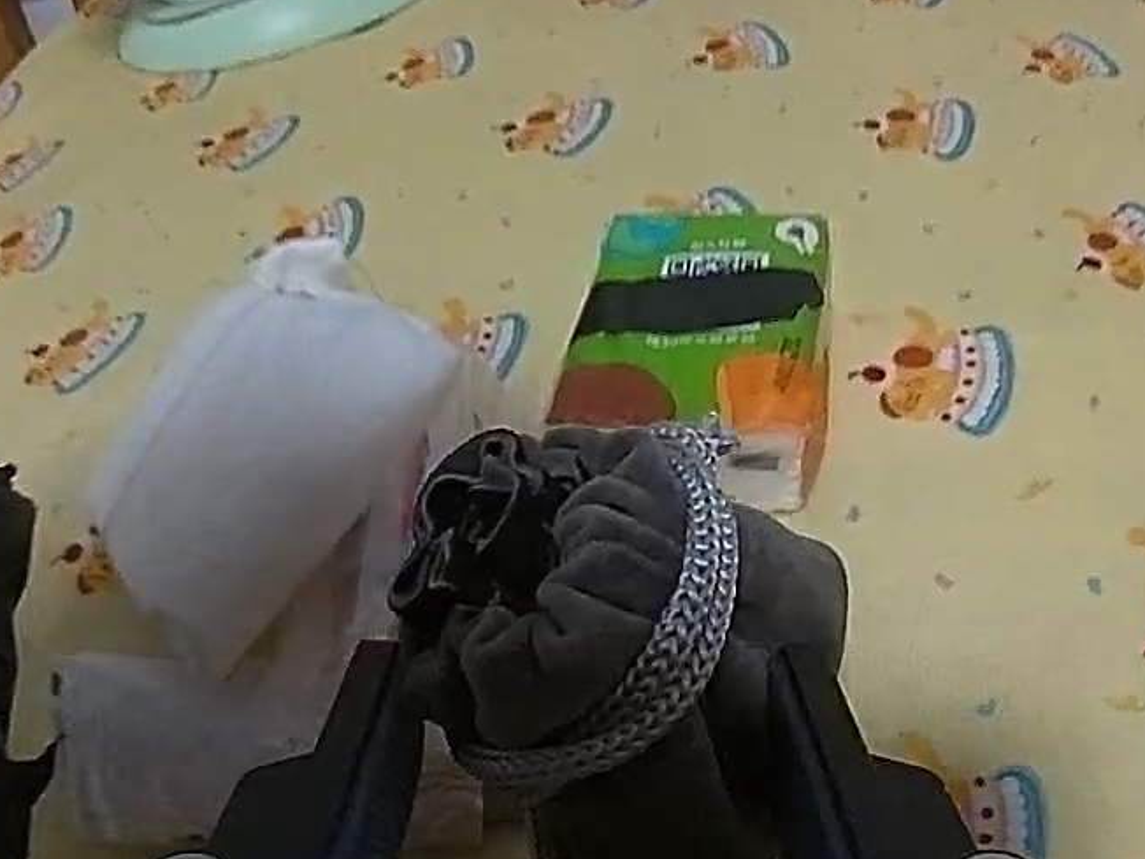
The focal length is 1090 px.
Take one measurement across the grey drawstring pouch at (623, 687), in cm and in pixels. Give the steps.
Real size ≈ 3.7 cm
Endpoints: (403, 687), (766, 687)
Apparent size = 766 − 403 = 363 px
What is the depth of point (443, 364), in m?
0.181
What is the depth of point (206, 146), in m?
0.377
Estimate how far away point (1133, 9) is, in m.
0.367
